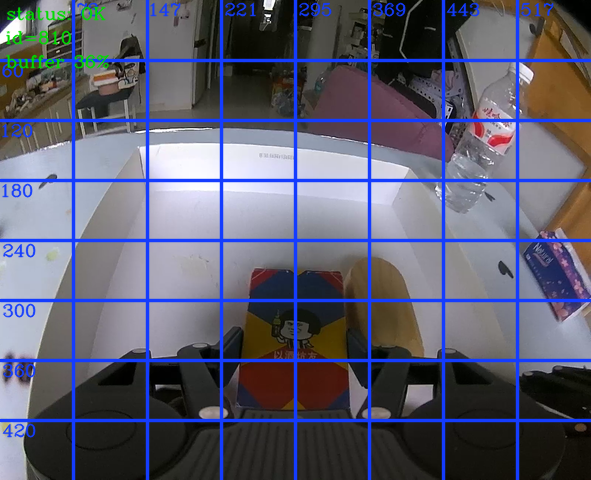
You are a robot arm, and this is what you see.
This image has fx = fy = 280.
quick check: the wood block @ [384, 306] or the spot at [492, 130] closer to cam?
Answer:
the wood block @ [384, 306]
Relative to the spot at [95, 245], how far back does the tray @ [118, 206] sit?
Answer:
approx. 3.0cm
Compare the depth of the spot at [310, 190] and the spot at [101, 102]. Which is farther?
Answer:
the spot at [101, 102]
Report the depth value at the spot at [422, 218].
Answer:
approx. 23.9cm
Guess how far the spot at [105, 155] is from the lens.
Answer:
approx. 27.6cm
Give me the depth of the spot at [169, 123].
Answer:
approx. 190.0cm
